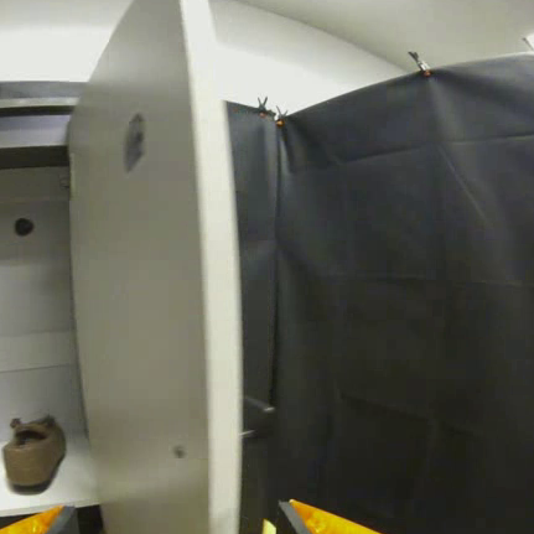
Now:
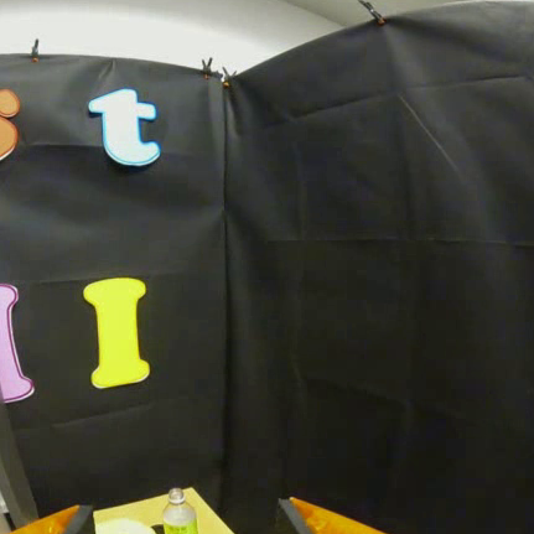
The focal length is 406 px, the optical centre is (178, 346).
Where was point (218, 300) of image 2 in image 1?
[266, 325]
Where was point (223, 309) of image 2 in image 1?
[270, 333]
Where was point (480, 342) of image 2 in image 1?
[496, 368]
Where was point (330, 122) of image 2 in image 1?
[376, 170]
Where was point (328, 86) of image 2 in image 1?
[376, 136]
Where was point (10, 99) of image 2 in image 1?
hidden
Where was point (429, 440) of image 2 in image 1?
[450, 451]
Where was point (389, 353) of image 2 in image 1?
[419, 376]
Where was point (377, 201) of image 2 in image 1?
[414, 244]
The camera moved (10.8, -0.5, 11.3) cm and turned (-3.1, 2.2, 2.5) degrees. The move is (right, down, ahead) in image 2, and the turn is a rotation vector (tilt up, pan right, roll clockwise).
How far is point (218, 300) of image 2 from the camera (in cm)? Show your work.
In image 1: (266, 325)
Lens distortion: too large to triangulate
Depth by eye ≈ 113.4 cm
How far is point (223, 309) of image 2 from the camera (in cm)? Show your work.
In image 1: (270, 333)
Lens distortion: too large to triangulate
Depth by eye ≈ 114.7 cm
